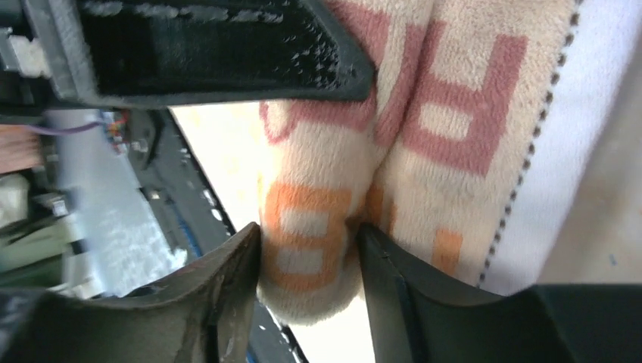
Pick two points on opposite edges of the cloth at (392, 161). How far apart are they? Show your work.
Physical size ≈ 9.2 cm
Opposite edges: (257, 161), (531, 161)
Size in pixels = 531 − 257 = 274 px
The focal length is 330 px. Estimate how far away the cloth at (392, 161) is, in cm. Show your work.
Depth = focal length × physical size ÷ size in pixels = 330 × 9.2 ÷ 274 = 11.1 cm
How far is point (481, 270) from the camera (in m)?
0.115
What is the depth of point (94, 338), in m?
0.040
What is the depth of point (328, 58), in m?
0.098
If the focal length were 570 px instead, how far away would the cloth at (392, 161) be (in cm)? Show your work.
Depth = focal length × physical size ÷ size in pixels = 570 × 9.2 ÷ 274 = 19.1 cm
